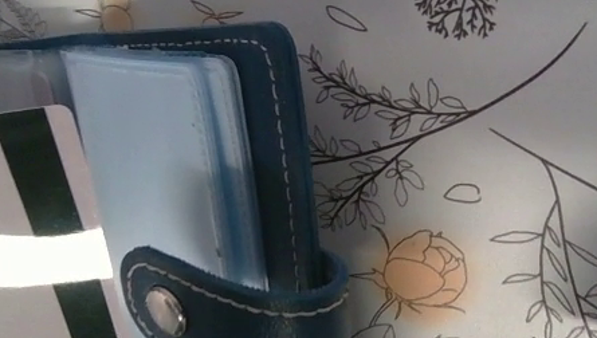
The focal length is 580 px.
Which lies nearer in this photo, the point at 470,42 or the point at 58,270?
the point at 470,42

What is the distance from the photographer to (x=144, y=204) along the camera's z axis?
129 mm

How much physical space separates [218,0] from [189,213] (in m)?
0.045

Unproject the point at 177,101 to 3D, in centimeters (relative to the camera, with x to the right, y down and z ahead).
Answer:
(-2.2, -1.2, 10.7)

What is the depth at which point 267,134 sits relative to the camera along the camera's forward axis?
10.4 cm

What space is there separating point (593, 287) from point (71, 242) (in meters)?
0.123

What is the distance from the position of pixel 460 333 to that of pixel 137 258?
65 mm

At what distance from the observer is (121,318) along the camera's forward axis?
0.158m

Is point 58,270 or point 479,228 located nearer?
point 479,228

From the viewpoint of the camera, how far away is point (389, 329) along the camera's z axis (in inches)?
4.92

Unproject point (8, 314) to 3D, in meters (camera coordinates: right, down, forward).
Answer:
(-0.078, 0.039, 0.160)

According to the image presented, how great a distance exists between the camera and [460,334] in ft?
0.377

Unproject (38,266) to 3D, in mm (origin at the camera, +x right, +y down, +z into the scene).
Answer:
(-68, 25, 154)

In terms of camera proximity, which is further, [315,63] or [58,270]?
[58,270]

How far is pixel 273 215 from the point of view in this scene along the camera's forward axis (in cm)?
10.7

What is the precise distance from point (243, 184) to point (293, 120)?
0.049ft

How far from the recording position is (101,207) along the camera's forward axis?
0.146 metres

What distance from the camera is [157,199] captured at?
0.403 ft

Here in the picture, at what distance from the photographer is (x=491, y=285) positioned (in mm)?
108

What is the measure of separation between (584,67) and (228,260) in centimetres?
7.0

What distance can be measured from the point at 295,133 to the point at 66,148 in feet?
0.225
